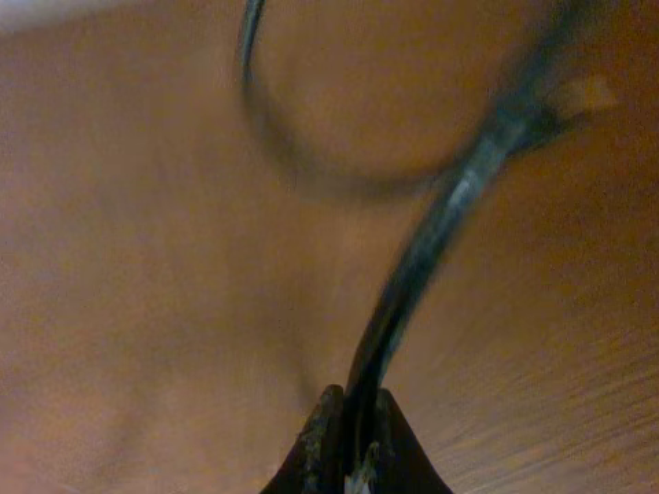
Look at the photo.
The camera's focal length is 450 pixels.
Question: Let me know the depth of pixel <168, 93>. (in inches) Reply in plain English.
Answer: From the viewpoint of this photo, pixel <168, 93> is 7.2 in away.

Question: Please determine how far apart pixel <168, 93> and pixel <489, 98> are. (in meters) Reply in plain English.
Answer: Taking depth into account, pixel <168, 93> and pixel <489, 98> are 0.129 m apart.

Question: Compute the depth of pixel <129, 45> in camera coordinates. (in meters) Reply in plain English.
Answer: Pixel <129, 45> appears at a camera distance of 0.187 m.

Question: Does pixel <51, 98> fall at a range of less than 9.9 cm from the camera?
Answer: No

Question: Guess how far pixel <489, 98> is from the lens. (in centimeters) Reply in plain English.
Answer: The z-distance from the camera to pixel <489, 98> is 17.6 cm.

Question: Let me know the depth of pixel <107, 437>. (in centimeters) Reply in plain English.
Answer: In camera coordinates, pixel <107, 437> has a depth of 15.3 cm.

